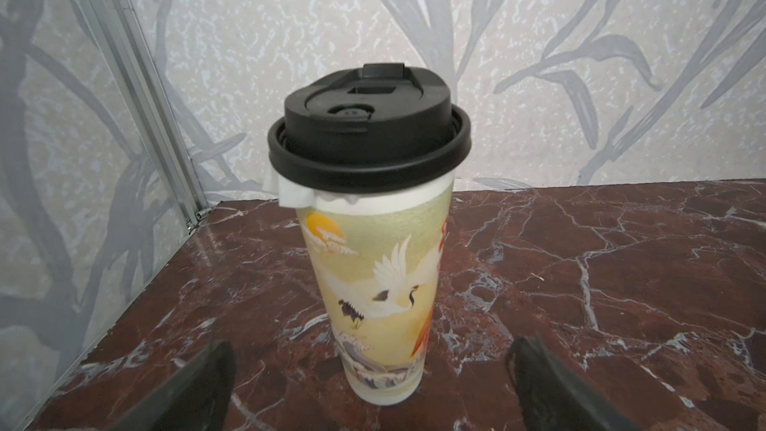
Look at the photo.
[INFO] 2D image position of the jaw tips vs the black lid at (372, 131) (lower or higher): lower
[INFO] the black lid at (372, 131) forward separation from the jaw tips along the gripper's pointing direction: 3 cm
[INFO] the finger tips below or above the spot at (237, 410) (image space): above
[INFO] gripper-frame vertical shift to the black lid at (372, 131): up 6 cm
